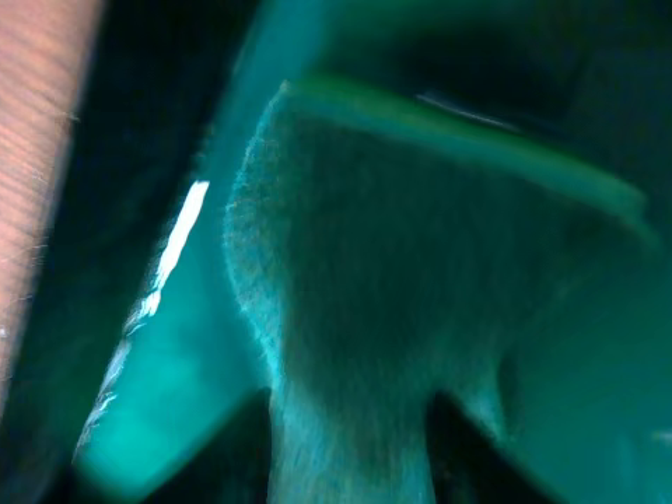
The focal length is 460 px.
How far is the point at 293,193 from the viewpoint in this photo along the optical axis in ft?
0.321

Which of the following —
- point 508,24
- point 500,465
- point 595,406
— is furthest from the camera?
point 595,406

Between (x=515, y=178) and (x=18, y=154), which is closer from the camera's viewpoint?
(x=515, y=178)

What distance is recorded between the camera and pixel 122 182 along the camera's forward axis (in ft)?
0.362

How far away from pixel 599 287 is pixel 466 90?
50 millimetres

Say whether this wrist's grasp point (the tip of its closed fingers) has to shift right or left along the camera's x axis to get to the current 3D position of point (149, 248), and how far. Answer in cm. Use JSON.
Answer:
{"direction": "left", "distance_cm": 5.0}

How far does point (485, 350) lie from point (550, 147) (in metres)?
0.047

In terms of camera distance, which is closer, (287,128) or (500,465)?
(500,465)

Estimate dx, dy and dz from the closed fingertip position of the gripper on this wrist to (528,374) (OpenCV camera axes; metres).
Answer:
(0.044, -0.005, 0.011)

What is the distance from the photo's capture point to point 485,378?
107 mm

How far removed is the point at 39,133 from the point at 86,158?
1.4 centimetres

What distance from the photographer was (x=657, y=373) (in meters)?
0.102

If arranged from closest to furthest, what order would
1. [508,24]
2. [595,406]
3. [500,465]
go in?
[500,465], [508,24], [595,406]

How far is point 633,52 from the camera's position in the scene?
0.082 meters

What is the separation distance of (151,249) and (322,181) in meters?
0.052

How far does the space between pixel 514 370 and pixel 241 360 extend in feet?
0.233

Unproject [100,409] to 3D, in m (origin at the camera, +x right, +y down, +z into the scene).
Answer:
(-0.074, 0.049, 0.143)

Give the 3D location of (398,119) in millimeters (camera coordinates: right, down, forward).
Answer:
(12, -26, 88)

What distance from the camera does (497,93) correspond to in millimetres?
86

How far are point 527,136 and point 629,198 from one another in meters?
0.024

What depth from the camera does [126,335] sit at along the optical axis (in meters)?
0.130

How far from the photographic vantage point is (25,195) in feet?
0.393

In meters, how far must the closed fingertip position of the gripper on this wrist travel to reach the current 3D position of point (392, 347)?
0.018

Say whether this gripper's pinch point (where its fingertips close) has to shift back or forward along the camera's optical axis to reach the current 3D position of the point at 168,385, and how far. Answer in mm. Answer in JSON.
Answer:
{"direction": "forward", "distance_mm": 39}

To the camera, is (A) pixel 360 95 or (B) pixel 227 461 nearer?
(B) pixel 227 461

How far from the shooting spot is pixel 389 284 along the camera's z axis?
0.099 metres

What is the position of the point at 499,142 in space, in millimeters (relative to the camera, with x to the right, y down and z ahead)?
(32, -21, 87)
